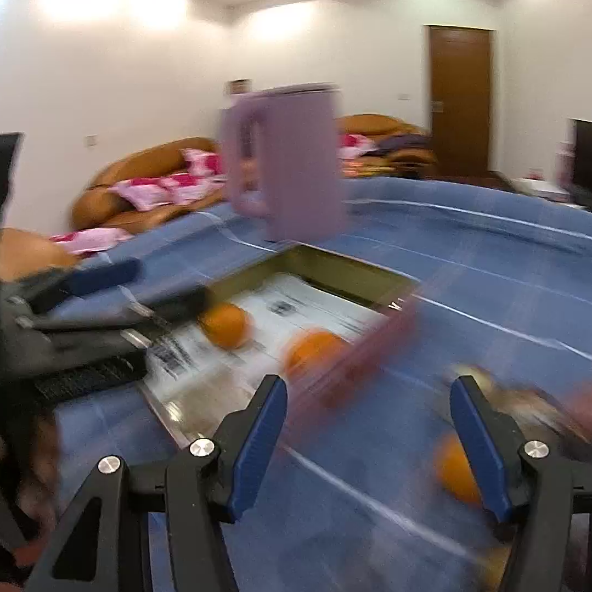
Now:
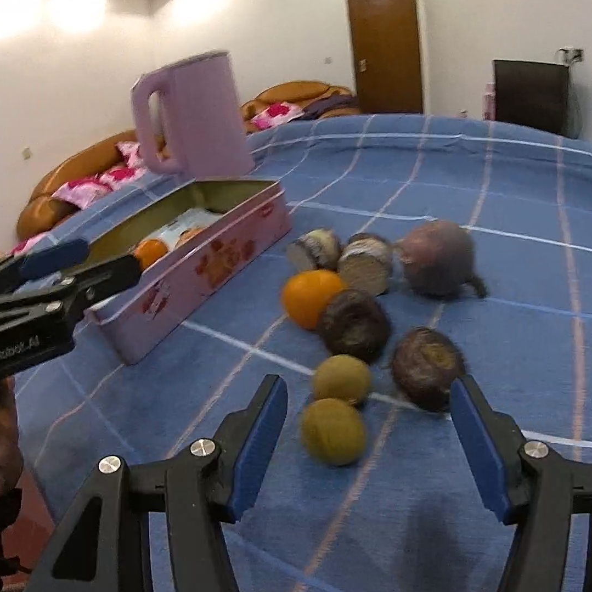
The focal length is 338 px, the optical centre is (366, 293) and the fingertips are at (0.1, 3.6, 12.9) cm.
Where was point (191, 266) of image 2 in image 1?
[320, 397]
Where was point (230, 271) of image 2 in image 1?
[353, 392]
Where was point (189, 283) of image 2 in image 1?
[312, 414]
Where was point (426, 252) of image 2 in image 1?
out of view
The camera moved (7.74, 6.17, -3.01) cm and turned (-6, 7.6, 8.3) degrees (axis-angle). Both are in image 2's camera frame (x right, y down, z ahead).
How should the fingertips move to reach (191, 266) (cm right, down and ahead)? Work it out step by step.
Match in image 1: (320, 397)
Lens distortion: significant, but it mostly cancels in the depth
With the camera's turn undone = (320, 397) rotated by (6, -7.6, -8.3) degrees = (288, 370)
Shift in y = 370 - 266 = 104 px
Pixels from centre = 370 - 293 = 77 px
Depth = (focal length · move down - pixels from centre · move ahead) / shift = (338 · 6.17 - 77 · (-3.01)) / 104 = (2085.46 - (-231.77)) / 104 = 2317.23 / 104 = 22.3 cm
Right of the camera ≈ -12.8 cm
Down from the camera ≈ -2.0 cm
From the fingertips = (right, down, depth) - fingertips = (-12.8, -2.0, 22.3) - (0.1, 3.6, 12.9) = (-12.9, -5.6, 9.4) cm
If I closed now, would that point be between the fingertips? no
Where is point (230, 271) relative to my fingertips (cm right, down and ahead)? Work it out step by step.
Match in image 1: (353, 392)
Lens distortion: too large to triangulate
Depth by eye ≈ 25.1 cm
Right of the camera ≈ -10.8 cm
Down from the camera ≈ -1.7 cm
From the fingertips = (right, down, depth) - fingertips = (-10.8, -1.7, 25.1) - (0.1, 3.6, 12.9) = (-10.9, -5.3, 12.2) cm
If I closed now, would that point be between the fingertips? no
